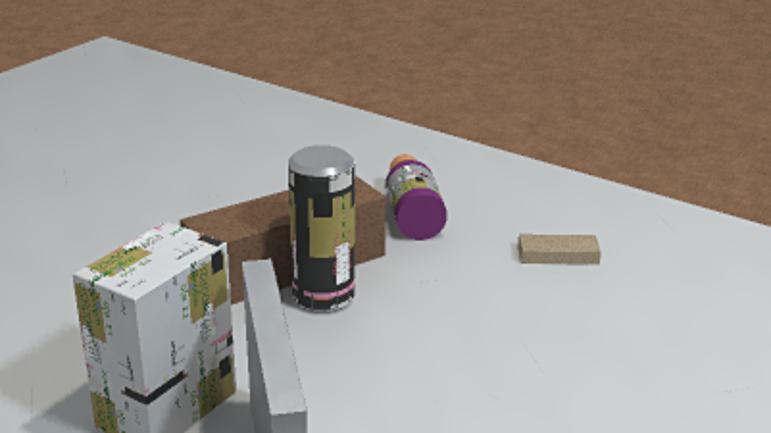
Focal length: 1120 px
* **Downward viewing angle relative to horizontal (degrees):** 28°
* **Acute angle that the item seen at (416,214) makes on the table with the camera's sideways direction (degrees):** 82°
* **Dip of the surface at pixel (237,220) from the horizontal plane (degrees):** 0°
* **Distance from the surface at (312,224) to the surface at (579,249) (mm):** 263 mm
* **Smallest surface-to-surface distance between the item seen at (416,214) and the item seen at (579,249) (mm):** 68 mm
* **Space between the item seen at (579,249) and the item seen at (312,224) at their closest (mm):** 161 mm
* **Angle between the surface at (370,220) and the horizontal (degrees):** 90°
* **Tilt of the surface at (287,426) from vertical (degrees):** 0°
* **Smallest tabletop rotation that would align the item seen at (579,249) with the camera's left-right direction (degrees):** 0°
